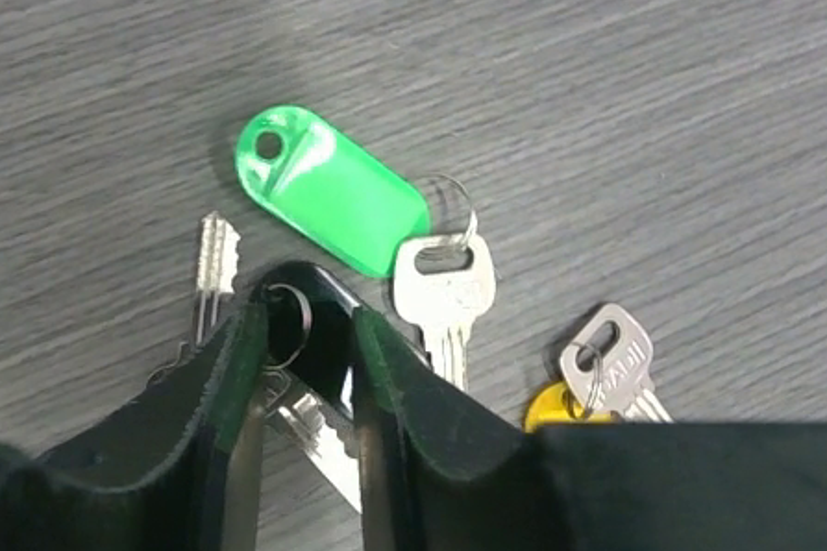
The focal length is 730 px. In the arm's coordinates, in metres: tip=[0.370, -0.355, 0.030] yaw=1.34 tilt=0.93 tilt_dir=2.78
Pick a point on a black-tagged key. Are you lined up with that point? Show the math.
Black-tagged key: at (319, 322)
Spot straight below the gripper: (304, 323)
Gap right in the image ~ 0.004 m
Gap up in the image ~ 0.000 m
Image right, in the arm's axes = (cos(yaw), sin(yaw)) = (cos(1.34), sin(1.34)) = (0.229, 0.973)
Image up, in the arm's axes = (-sin(yaw), cos(yaw)) = (-0.973, 0.229)
Move = gap right * image right + gap up * image up = 0.004 * (0.229, 0.973) + 0.000 * (-0.973, 0.229) = (0.001, 0.004) m
New position = tip + move = (0.370, -0.355) + (0.001, 0.004) = (0.371, -0.351) m
Distance to move = sqrt(0.001**2 + 0.004**2) = 0.004 m
Lined up (within 0.02 m)? 0.004 < 0.02, so yes
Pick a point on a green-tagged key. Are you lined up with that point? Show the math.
Green-tagged key: at (326, 187)
Spot straight below the gripper: (304, 323)
Gap right in the image ~ 0.005 m
Gap up in the image ~ 0.028 m
Image right, in the arm's axes = (cos(yaw), sin(yaw)) = (cos(1.34), sin(1.34)) = (0.229, 0.973)
Image up, in the arm's axes = (-sin(yaw), cos(yaw)) = (-0.973, 0.229)
Move = gap right * image right + gap up * image up = 0.005 * (0.229, 0.973) + 0.028 * (-0.973, 0.229) = (-0.026, 0.011) m
New position = tip + move = (0.370, -0.355) + (-0.026, 0.011) = (0.344, -0.344) m
Distance to move = sqrt((-0.026)**2 + 0.011**2) = 0.028 m
Lined up (within 0.02 m)? 0.028 >= 0.02, so no
